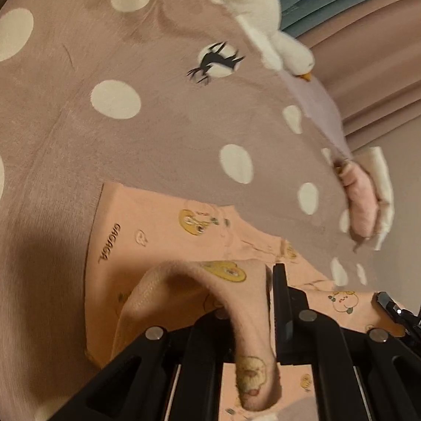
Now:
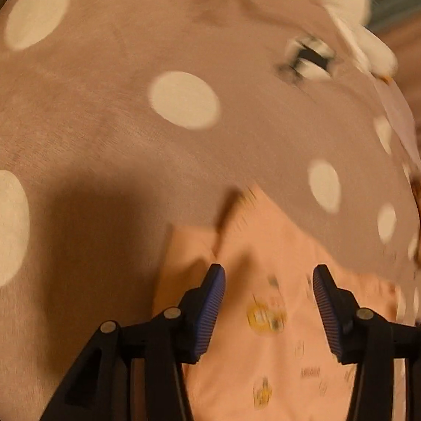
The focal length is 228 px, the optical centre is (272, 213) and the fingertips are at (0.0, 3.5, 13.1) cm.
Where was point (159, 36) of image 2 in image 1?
[98, 52]
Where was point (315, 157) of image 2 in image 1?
[225, 140]
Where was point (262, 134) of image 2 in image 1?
[176, 123]
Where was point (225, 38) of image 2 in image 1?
[147, 52]
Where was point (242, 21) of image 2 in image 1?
[161, 36]
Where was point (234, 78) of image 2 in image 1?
[153, 82]
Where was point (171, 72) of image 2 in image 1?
[106, 80]
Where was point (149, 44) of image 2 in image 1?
[90, 59]
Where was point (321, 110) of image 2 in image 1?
[228, 102]
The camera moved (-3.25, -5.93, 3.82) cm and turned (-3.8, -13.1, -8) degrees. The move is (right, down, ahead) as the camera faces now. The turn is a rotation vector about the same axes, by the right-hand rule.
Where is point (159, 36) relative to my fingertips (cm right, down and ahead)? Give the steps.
In image 1: (98, 52)
Lens distortion: too large to triangulate
Depth ≈ 13.7 cm
Right of the camera ≈ -10.0 cm
Down from the camera ≈ -15.7 cm
Offset = (right, down, depth) - fingertips = (-10.0, -15.7, 13.7) - (0.0, 3.5, 13.1) = (-10.0, -19.2, 0.6) cm
Between the fingers? no
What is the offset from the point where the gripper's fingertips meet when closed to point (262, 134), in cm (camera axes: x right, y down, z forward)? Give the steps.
In image 1: (176, 123)
Lens distortion: too large to triangulate
Depth ≈ 21.6 cm
Right of the camera ≈ -1.0 cm
Down from the camera ≈ -7.8 cm
Offset = (right, down, depth) - fingertips = (-1.0, -7.8, 21.6) - (0.0, 3.5, 13.1) = (-1.0, -11.3, 8.5) cm
Between the fingers? no
